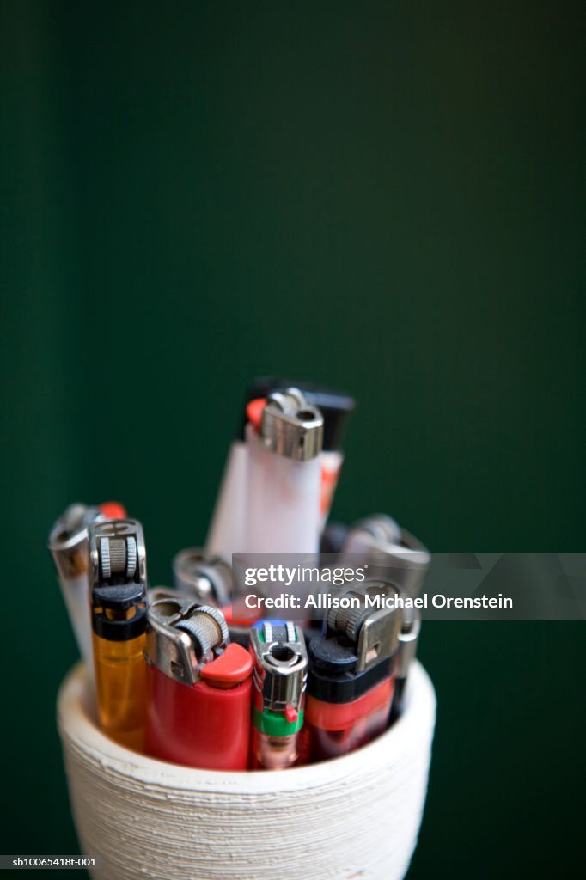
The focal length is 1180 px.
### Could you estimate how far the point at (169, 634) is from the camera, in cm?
26.8 centimetres

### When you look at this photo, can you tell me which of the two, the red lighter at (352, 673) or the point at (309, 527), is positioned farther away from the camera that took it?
the point at (309, 527)

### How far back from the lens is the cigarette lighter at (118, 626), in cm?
27.9 centimetres

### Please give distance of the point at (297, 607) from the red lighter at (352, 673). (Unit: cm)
4.2 centimetres

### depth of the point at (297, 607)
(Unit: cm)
31.6 centimetres

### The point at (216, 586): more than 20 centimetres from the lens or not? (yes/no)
yes

